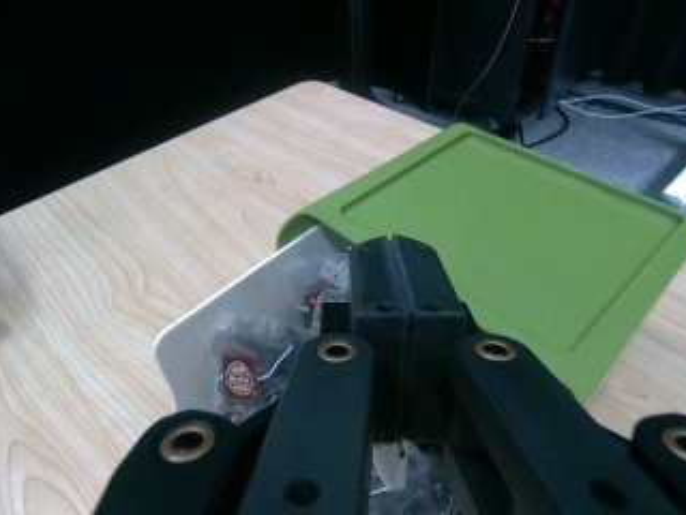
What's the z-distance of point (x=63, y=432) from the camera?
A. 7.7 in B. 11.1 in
B
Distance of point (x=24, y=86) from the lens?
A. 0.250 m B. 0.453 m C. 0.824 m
C
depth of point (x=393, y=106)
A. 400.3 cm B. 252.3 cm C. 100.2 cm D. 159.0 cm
D
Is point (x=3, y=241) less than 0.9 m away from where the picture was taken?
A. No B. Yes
B
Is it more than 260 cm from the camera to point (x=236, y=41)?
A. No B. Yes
A
